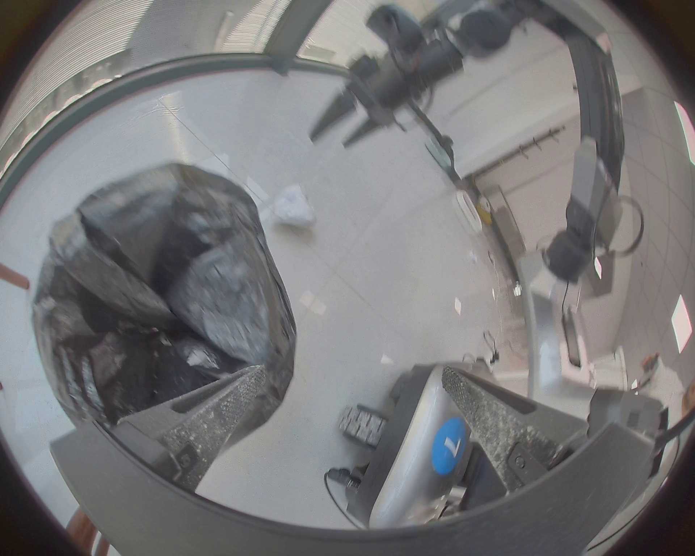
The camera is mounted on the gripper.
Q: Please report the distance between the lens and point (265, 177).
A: Approximately 18.3 in
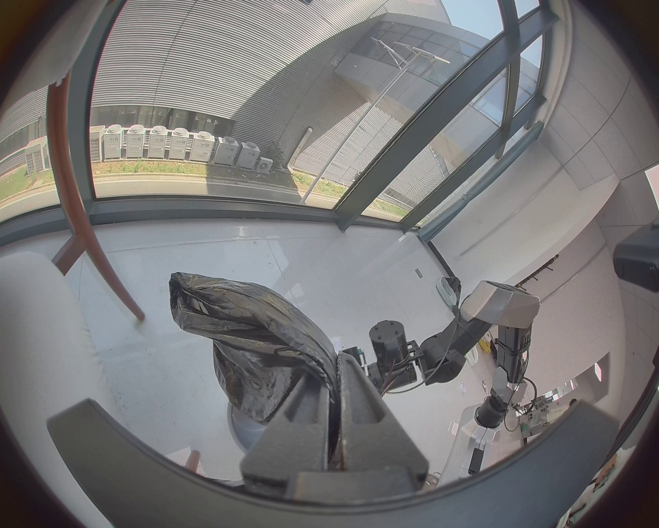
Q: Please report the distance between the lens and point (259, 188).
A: Approximately 33.3 in
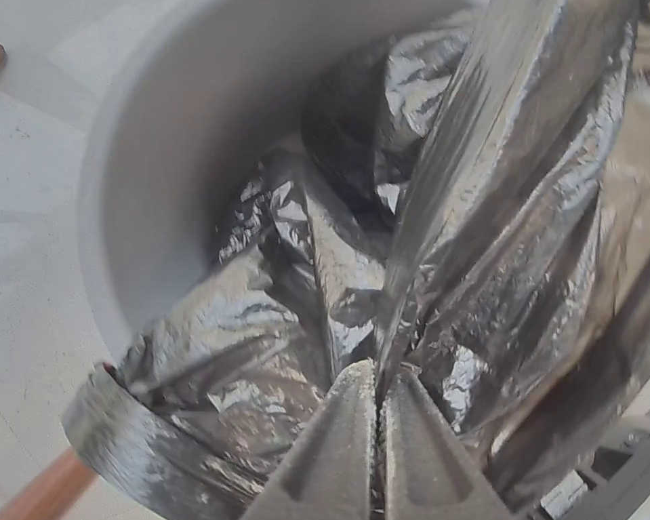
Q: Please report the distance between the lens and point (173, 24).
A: Approximately 4.3 in
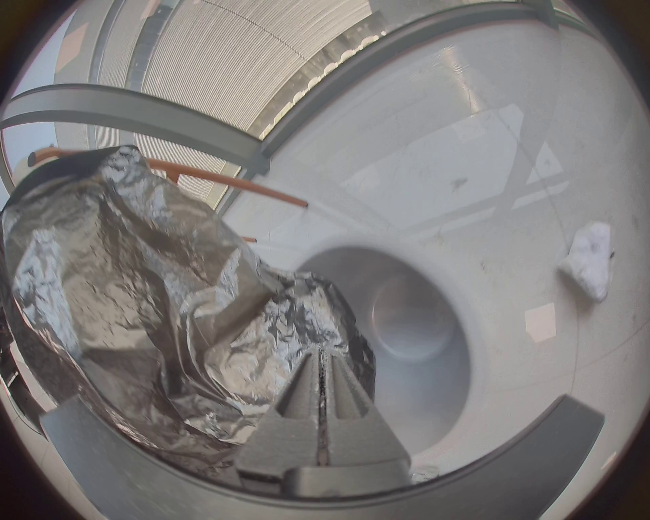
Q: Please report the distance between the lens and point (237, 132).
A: Approximately 25.5 in
